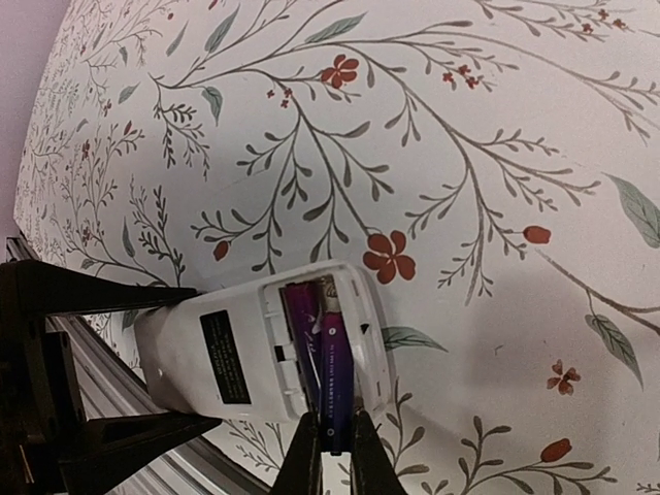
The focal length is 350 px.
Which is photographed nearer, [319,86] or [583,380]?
[583,380]

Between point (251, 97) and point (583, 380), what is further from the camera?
point (251, 97)

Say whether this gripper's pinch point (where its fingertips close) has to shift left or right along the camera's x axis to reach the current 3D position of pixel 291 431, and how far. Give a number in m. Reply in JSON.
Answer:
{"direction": "left", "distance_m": 0.018}

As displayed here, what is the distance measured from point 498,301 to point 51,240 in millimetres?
393

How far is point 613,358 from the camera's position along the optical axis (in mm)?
78

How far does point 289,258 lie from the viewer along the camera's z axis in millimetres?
134

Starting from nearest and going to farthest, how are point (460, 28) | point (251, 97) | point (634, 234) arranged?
point (634, 234) < point (460, 28) < point (251, 97)

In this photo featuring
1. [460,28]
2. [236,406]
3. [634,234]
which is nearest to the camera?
[634,234]

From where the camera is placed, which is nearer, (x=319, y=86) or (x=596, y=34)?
(x=596, y=34)

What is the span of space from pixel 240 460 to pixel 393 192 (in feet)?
0.47

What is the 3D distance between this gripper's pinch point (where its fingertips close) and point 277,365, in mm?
31

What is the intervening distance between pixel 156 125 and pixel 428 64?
16.0cm

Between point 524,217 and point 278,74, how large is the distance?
0.373ft

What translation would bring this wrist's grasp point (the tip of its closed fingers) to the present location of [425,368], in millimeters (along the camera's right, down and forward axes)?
(29, -12, 14)

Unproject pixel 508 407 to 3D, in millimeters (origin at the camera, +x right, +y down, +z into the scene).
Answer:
(56, 51, 93)

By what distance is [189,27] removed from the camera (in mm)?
178

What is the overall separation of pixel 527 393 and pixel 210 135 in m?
0.17

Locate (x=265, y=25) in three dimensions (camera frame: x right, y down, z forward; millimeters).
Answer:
(-32, -107, 146)

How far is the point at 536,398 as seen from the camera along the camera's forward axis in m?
0.09

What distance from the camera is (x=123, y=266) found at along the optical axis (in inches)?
7.83

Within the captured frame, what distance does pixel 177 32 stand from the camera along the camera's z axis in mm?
184

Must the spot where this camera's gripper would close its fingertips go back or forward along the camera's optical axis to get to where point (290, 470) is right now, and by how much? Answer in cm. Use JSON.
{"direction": "back", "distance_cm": 2.9}

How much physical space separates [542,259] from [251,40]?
157mm

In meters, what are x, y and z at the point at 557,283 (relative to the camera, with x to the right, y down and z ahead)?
(0.066, 0.011, 0.088)

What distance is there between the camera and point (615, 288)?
0.08 meters

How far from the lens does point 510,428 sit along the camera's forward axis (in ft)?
0.30

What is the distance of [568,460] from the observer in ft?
0.27
